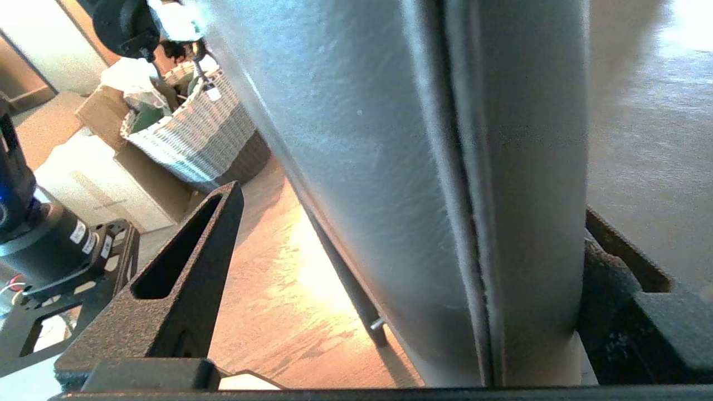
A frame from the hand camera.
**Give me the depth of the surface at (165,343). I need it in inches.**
2.7

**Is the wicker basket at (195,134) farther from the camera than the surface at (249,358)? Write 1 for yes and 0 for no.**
1

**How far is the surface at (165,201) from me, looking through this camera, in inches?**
43.6

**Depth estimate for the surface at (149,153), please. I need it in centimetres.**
104.1

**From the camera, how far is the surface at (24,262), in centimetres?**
38.9

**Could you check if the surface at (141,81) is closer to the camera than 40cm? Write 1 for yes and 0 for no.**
0

